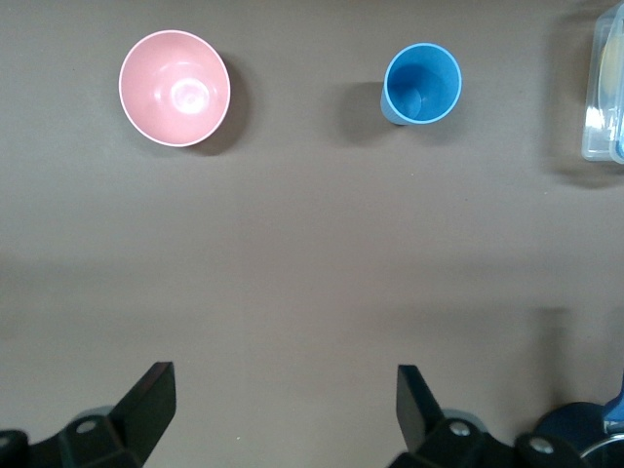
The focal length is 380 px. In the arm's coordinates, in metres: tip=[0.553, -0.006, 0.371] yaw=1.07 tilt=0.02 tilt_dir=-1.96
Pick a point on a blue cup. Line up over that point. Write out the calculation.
Blue cup: at (421, 92)
Going straight down, the gripper lands at: (308, 246)
Error right in the image ≈ 0.150 m
Error up in the image ≈ 0.204 m
Image right, in the arm's axes = (cos(yaw), sin(yaw)) = (cos(1.07), sin(1.07)) = (0.480, 0.877)
Image up, in the arm's axes = (-sin(yaw), cos(yaw)) = (-0.877, 0.480)
Move = error right × image right + error up × image up = 0.150 × (0.480, 0.877) + 0.204 × (-0.877, 0.480) = (-0.107, 0.229) m
Target = tip + move = (0.553, -0.006) + (-0.107, 0.229) = (0.446, 0.223) m
Length of the move = √((-0.107)² + 0.229²) = 0.253 m
Lined up to begin with (within 0.02 m)? 0.253 ≥ 0.02, so no
